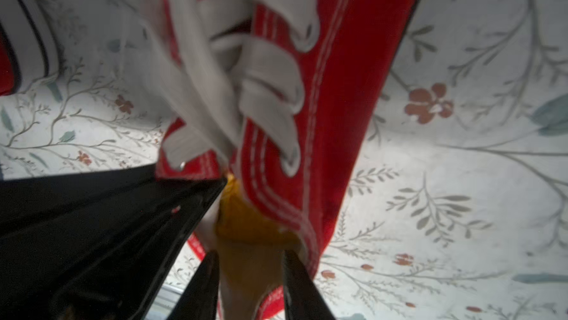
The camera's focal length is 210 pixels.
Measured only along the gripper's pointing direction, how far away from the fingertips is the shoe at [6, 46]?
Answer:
roughly 7cm
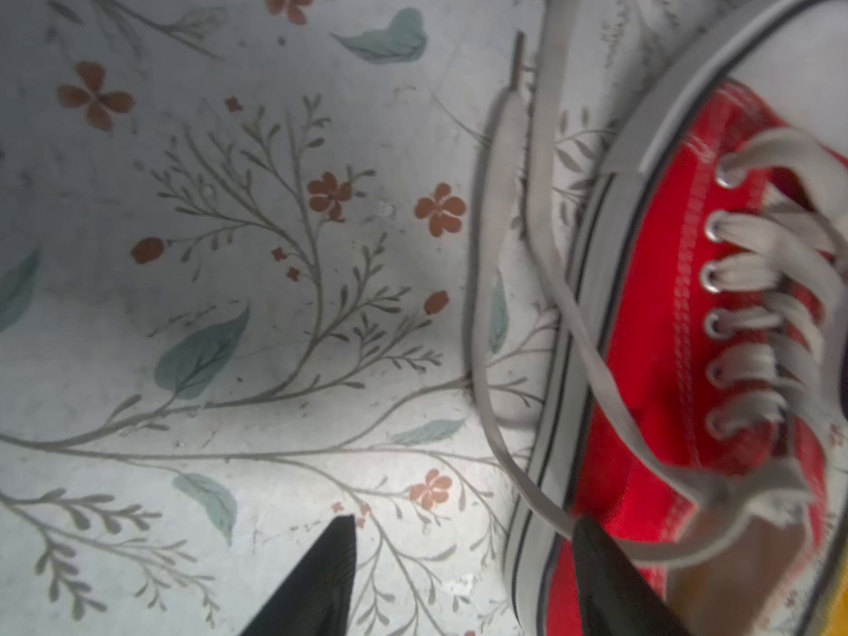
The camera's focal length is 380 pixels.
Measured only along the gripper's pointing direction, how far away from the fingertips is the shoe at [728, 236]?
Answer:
roughly 6cm
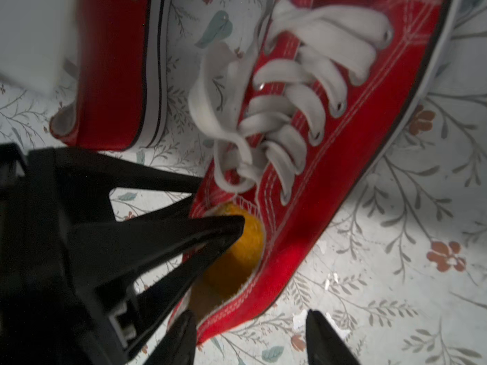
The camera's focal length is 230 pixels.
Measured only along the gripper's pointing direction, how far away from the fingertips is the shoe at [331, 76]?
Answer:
roughly 5cm
